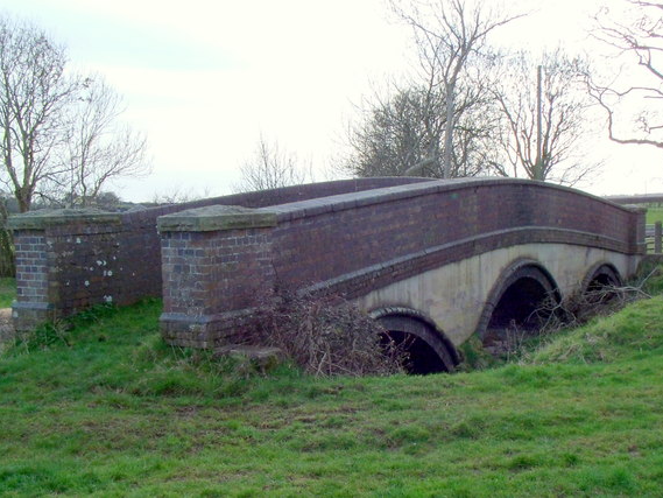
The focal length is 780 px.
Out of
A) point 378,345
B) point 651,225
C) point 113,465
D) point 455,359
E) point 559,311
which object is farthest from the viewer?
point 651,225

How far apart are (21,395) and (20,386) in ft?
0.81

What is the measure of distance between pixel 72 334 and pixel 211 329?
2.10m

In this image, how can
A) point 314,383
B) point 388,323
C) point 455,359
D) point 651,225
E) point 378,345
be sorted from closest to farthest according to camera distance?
1. point 314,383
2. point 378,345
3. point 388,323
4. point 455,359
5. point 651,225

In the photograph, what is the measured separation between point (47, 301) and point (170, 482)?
4.33 metres

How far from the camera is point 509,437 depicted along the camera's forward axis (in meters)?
5.22

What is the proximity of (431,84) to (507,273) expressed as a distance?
15489 millimetres

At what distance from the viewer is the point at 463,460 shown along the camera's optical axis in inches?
189

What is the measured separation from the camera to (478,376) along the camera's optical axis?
7.01 m

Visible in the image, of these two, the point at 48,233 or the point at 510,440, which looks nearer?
the point at 510,440

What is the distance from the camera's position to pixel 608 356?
819 cm

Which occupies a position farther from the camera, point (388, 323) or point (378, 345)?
point (388, 323)

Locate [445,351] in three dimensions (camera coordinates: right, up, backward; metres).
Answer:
(1.74, -1.56, -11.81)

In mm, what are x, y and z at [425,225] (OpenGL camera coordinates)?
(1335, 330, -10987)

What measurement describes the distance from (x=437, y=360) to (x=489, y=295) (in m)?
2.11

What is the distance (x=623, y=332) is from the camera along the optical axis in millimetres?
8823

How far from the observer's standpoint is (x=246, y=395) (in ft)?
20.5

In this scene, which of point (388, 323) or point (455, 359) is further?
point (455, 359)

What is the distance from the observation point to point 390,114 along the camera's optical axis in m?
29.4

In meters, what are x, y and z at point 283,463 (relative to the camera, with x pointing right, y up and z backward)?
(-0.30, -1.33, -4.83)

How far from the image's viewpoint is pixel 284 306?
753cm

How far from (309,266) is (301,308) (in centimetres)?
109

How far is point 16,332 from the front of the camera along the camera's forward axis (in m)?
8.40
